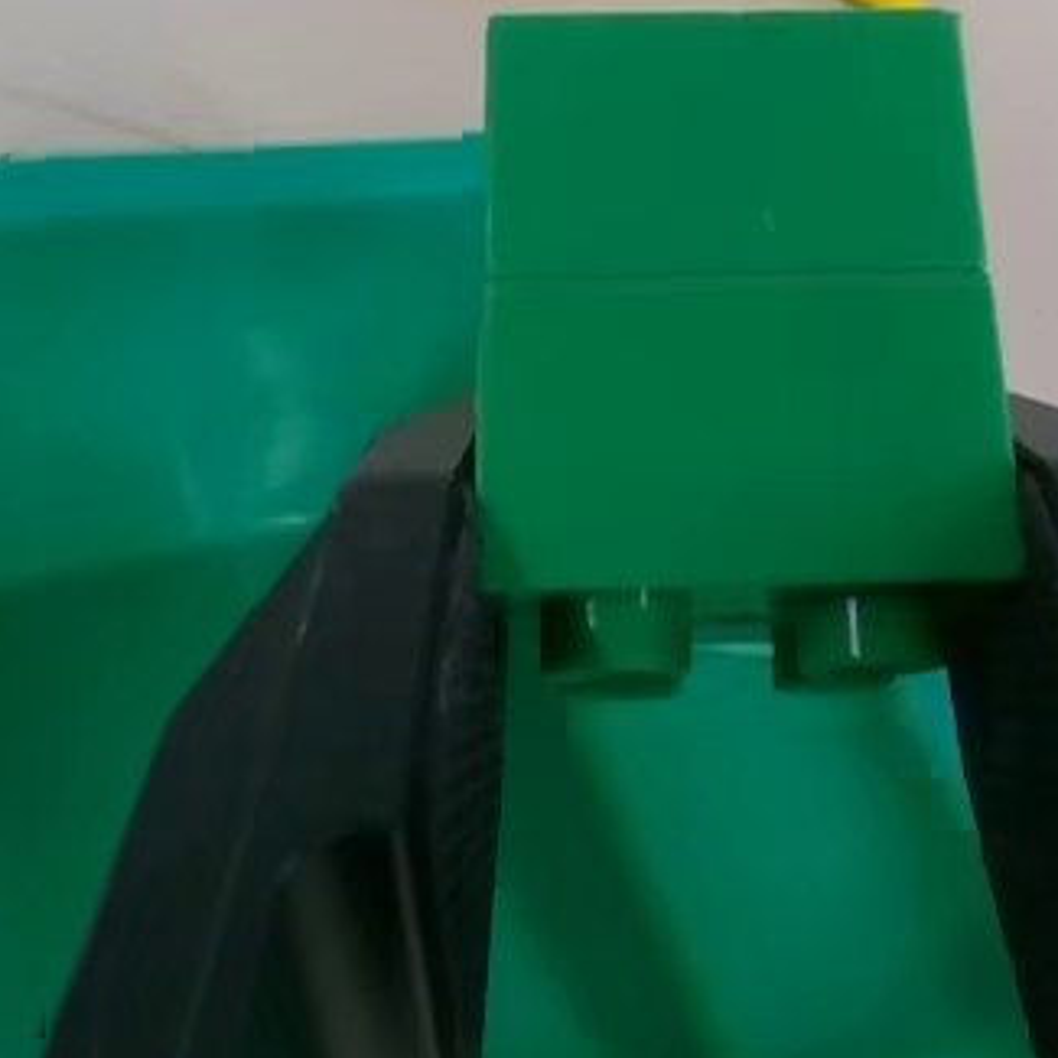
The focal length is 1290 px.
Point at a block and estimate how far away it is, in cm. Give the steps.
Pixel: (659, 141)
Endpoints: (491, 147), (969, 140)
Apparent size = √((969 − 491)² + (147 − 140)²) = 478 px
Actual size ≈ 3.2 cm
Distance from the camera = focal length × actual size ÷ apparent size = 1290 × 3.2 ÷ 478 = 8.6 cm
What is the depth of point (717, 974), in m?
0.179
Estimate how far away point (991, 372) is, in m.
0.081
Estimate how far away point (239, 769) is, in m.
0.060
